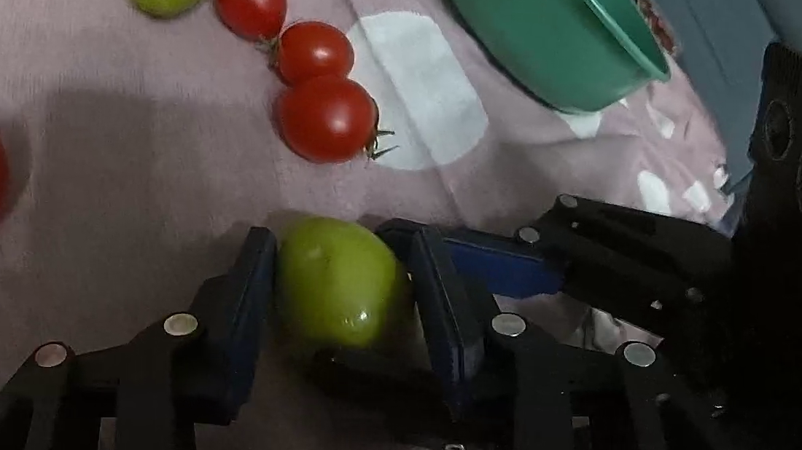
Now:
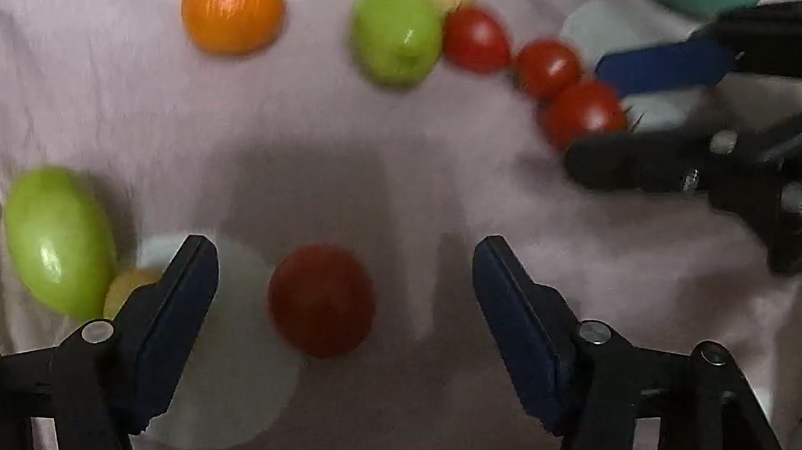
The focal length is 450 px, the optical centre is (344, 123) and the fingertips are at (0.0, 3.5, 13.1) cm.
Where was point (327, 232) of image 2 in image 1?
[5, 120]
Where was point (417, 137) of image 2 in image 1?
[139, 66]
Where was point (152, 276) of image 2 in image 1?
out of view
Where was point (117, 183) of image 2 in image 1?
out of view
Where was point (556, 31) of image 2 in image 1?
[347, 26]
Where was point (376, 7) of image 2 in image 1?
out of view
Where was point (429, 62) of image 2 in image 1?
out of view
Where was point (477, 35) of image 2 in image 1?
out of view
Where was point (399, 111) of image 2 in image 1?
[136, 35]
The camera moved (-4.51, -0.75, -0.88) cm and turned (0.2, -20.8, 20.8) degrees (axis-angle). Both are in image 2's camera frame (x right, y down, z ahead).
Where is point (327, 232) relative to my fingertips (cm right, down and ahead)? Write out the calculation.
Same point in image 1: (5, 120)
Lens distortion: too large to triangulate
Depth ≈ 14.1 cm
Right of the camera = (x - centre x) × depth / focal length = (327 - 344) × 14.1 / 450 = -0.5 cm
Down from the camera = (y - centre y) × depth / focal length = (232 - 123) × 14.1 / 450 = 3.4 cm
Offset = (right, down, depth) - fingertips = (-0.5, 3.4, 14.1) - (0.0, 3.5, 13.1) = (-0.5, -0.1, 1.0) cm
Would the fingertips close on that exact spot? maybe
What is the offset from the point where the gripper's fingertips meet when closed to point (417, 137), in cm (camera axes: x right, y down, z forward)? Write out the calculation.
Same point in image 1: (139, 66)
Lens distortion: too large to triangulate
Depth ≈ 16.5 cm
Right of the camera = (x - centre x) × depth / focal length = (417 - 344) × 16.5 / 450 = 2.7 cm
Down from the camera = (y - centre y) × depth / focal length = (137 - 123) × 16.5 / 450 = 0.5 cm
Offset = (right, down, depth) - fingertips = (2.7, 0.5, 16.5) - (0.0, 3.5, 13.1) = (2.7, -3.0, 3.4) cm
Would the fingertips close on that exact spot? no
